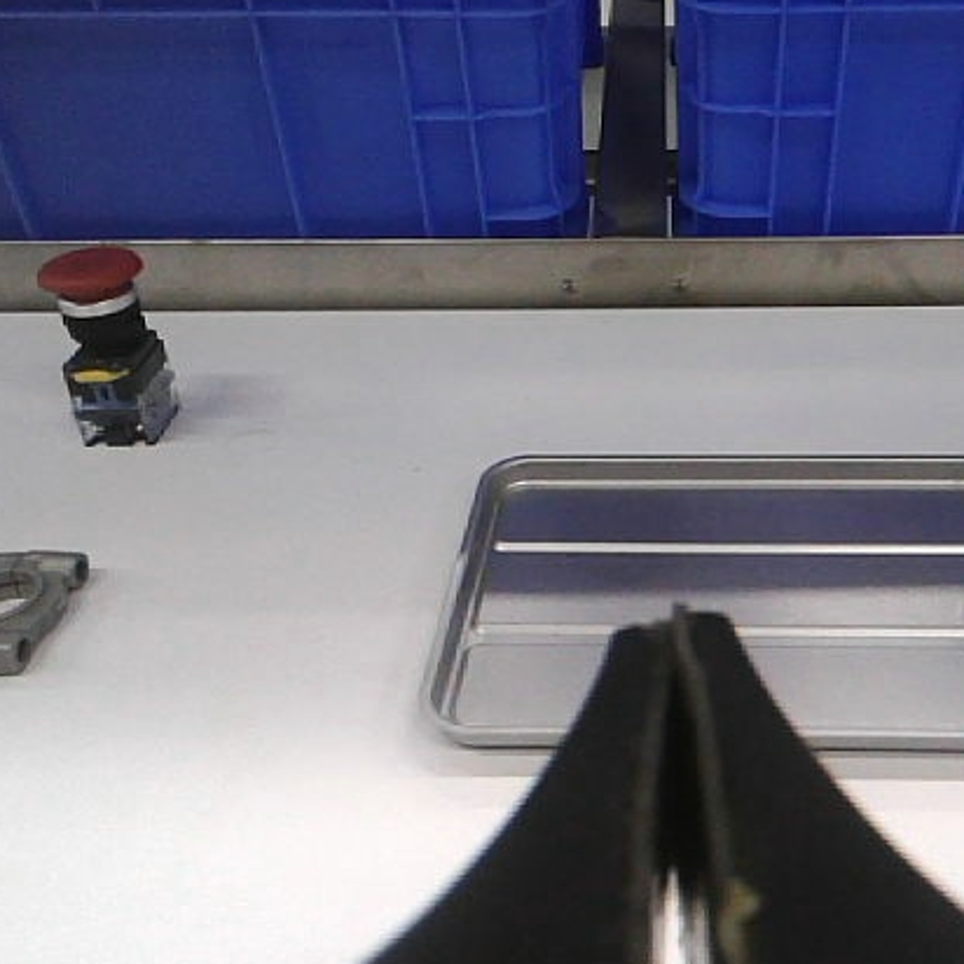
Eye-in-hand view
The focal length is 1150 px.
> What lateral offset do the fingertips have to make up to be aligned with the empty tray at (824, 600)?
Right: 5.4 centimeters
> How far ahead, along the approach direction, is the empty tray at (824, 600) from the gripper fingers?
Roughly 24.5 centimeters
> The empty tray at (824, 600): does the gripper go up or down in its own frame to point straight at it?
Down
